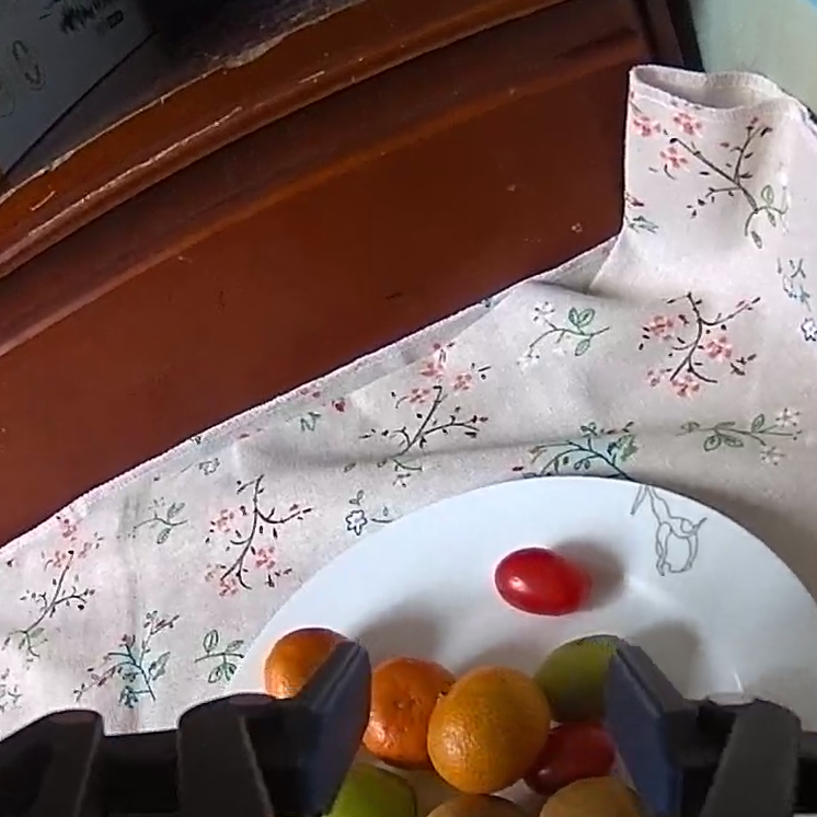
- Suppose the planner mirrors the frame horizontally. Which side, right or left, holds the red tomato at (540,583)?
- left
- If someone accidentally deleted half the image and the part of the white plate at (692,587) survived, which half went, left or right?
- left
